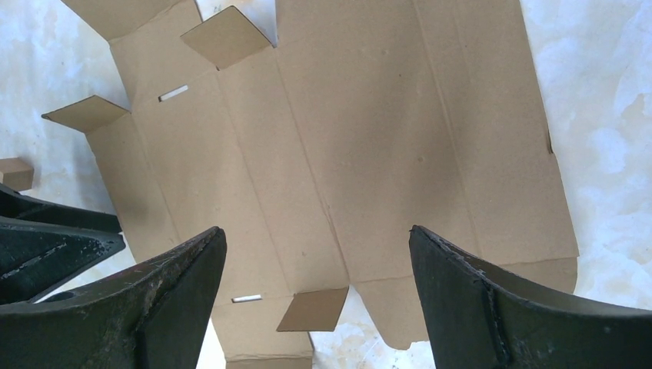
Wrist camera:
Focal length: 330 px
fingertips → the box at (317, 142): 9.5 cm
